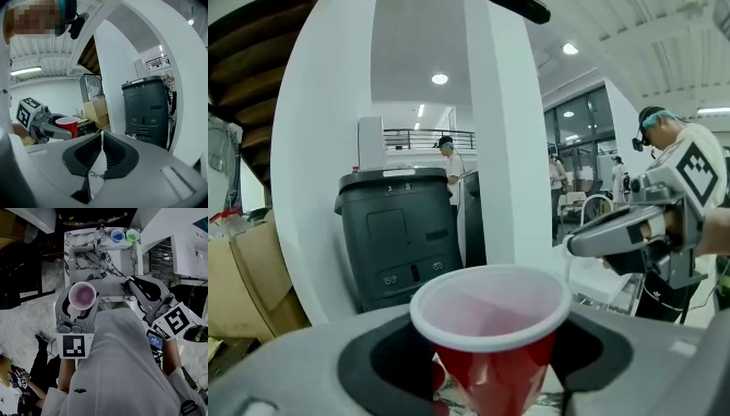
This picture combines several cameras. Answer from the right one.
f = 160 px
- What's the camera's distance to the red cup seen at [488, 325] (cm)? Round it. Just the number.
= 8
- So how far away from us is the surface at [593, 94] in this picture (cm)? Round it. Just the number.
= 383
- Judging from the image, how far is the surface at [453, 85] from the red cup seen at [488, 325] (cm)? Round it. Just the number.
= 603
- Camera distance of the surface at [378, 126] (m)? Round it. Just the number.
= 1.76
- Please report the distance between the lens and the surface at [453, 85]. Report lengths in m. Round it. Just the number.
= 4.63
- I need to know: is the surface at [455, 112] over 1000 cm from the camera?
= no
